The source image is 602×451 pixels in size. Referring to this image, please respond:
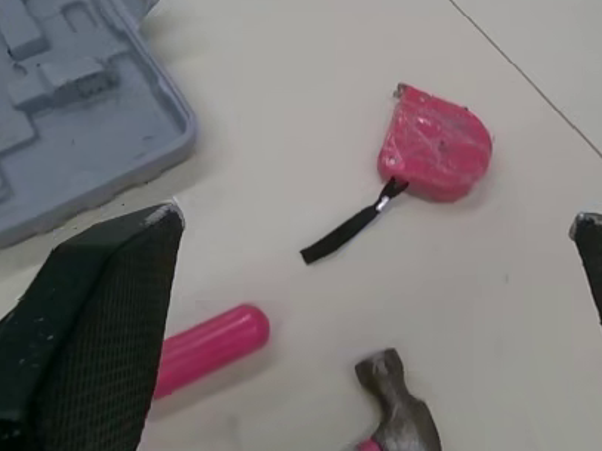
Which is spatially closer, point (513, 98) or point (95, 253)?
point (95, 253)

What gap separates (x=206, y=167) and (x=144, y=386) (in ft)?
0.73

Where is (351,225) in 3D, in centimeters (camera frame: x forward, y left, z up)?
(29.1, -2.6, 0.1)

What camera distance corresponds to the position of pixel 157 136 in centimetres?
29.6

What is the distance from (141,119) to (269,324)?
0.412ft

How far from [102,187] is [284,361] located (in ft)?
0.38

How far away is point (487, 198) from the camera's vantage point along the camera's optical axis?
1.007ft

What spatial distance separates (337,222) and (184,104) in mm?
98

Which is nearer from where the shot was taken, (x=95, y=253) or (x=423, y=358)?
(x=95, y=253)

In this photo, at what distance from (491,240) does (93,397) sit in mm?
259

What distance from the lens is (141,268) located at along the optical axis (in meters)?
0.09

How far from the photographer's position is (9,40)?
308 millimetres

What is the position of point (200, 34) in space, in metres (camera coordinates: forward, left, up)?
(0.339, 0.059, 0.113)

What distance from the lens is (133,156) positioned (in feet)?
0.95

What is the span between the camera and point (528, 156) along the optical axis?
0.32 meters

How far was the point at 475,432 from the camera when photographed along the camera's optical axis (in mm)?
253

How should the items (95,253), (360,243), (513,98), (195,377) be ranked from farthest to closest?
(513,98), (360,243), (195,377), (95,253)

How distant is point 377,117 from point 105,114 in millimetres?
146

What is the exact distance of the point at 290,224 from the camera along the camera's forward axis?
291mm

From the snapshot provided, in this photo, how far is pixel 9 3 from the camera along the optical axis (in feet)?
1.05

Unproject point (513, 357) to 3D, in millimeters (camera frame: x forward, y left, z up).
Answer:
(269, -100, -61)

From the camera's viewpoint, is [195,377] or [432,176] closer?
[195,377]

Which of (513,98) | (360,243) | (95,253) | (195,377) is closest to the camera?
(95,253)
